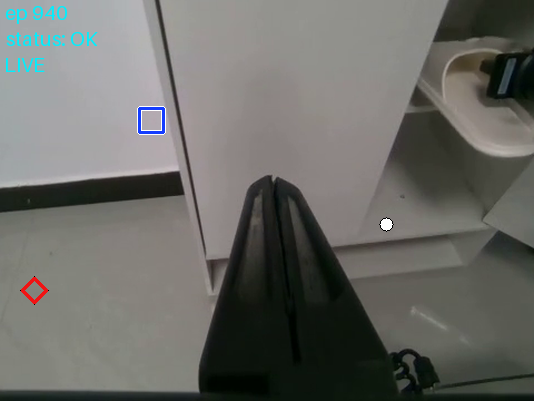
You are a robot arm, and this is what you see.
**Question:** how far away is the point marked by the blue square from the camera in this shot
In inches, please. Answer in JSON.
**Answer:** {"value_in": 21.8}

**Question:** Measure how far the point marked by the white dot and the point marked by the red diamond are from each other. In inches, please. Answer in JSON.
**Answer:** {"value_in": 21.2}

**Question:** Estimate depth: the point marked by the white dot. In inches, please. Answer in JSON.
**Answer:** {"value_in": 19.8}

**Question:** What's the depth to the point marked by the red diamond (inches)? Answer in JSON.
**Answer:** {"value_in": 21.4}

